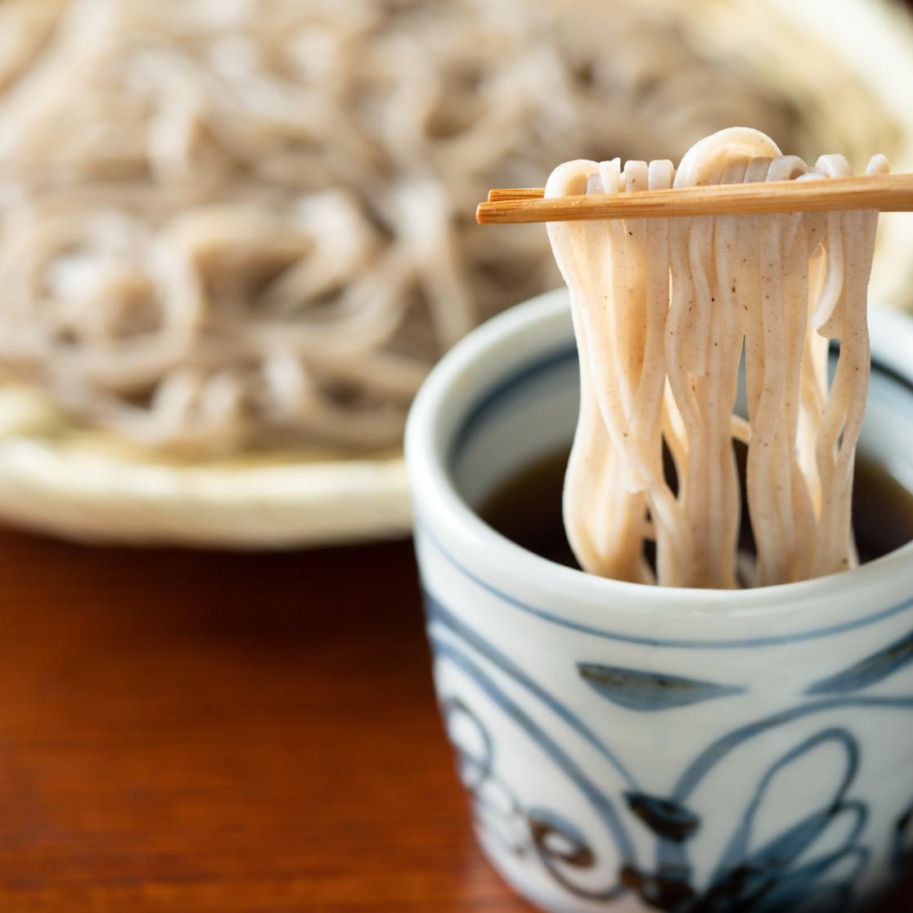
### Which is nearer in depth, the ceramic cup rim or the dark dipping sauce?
ceramic cup rim

